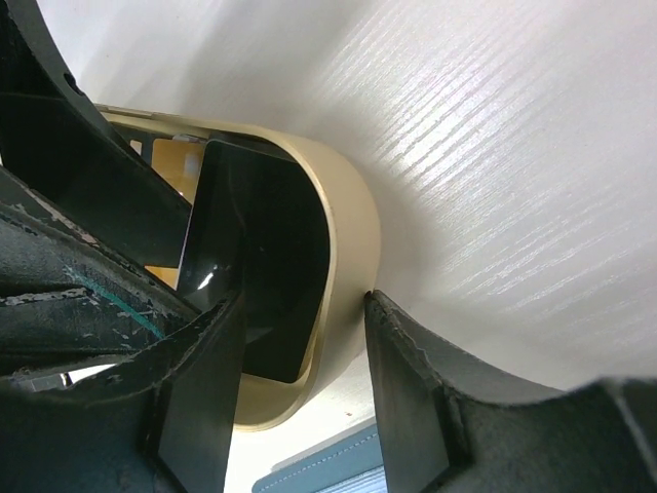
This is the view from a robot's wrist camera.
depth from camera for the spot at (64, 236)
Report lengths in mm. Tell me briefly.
The spot at (64, 236) sits 102 mm from the camera.
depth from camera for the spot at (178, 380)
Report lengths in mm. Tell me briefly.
The spot at (178, 380) sits 73 mm from the camera.
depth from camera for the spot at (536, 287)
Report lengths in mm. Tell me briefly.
The spot at (536, 287) sits 140 mm from the camera.
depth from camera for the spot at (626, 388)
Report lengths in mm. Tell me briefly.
The spot at (626, 388) sits 35 mm from the camera.
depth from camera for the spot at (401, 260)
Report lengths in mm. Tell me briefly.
The spot at (401, 260) sits 160 mm from the camera.
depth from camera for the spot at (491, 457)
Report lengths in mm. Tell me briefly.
The spot at (491, 457) sits 54 mm from the camera.
